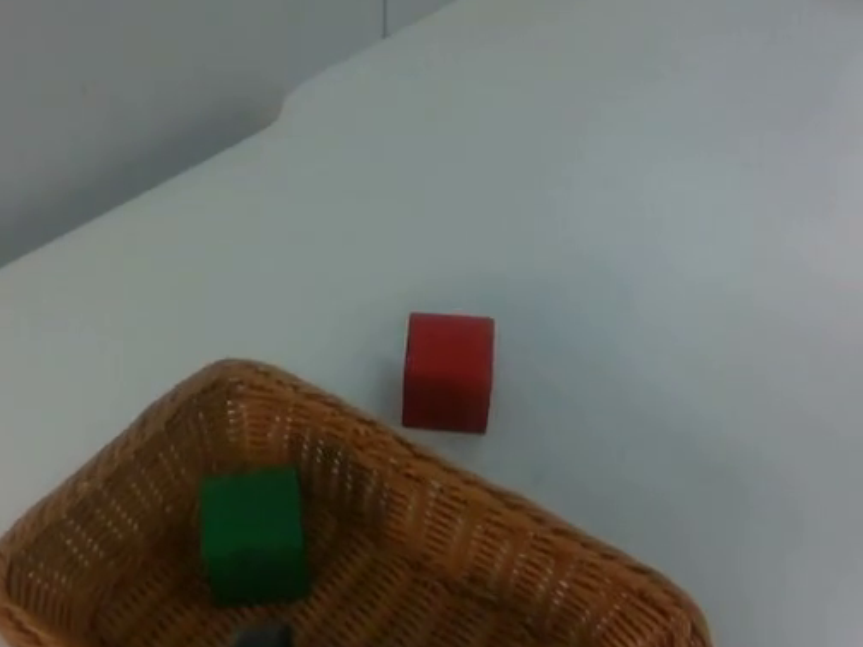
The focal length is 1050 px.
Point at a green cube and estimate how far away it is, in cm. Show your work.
Pixel: (252, 531)
Edge pixels: (245, 473), (259, 604)
Span in the image = sqrt((259 - 245)**2 + (604 - 473)**2) = 132 px
Actual span ~ 6.6 cm
Distance from the camera = focal length * actual span / span in the image = 1050 * 6.6 / 132 = 52.5 cm
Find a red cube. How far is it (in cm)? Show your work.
Pixel: (449, 348)
Edge pixels: (444, 430), (452, 316)
Span in the image = sqrt((452 - 444)**2 + (430 - 316)**2) = 114 px
Actual span ~ 6.7 cm
Distance from the camera = focal length * actual span / span in the image = 1050 * 6.7 / 114 = 61.7 cm
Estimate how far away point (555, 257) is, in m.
0.72
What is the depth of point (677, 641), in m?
0.45
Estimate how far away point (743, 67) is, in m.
0.87
